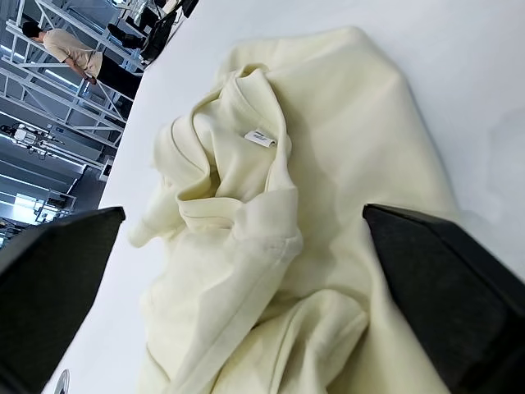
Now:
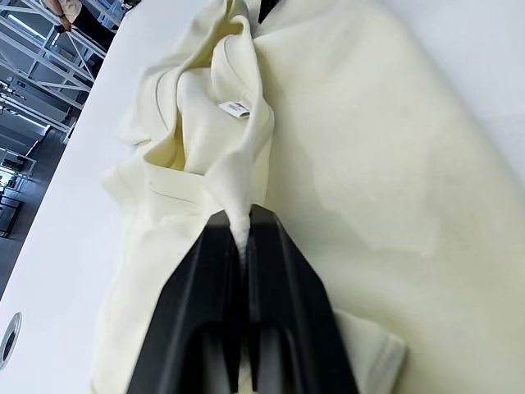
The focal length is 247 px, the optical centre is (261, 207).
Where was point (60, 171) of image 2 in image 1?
hidden
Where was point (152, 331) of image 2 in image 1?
on the gripper
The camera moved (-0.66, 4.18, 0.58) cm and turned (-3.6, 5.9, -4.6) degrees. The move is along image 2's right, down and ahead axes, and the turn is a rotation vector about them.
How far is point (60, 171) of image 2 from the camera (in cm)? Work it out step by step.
Same point in image 1: hidden, so can't triangulate
Depth ≈ 45.5 cm
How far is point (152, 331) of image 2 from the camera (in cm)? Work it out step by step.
Same point in image 1: it moves with the camera, so can't triangulate
Depth ≈ 5.8 cm
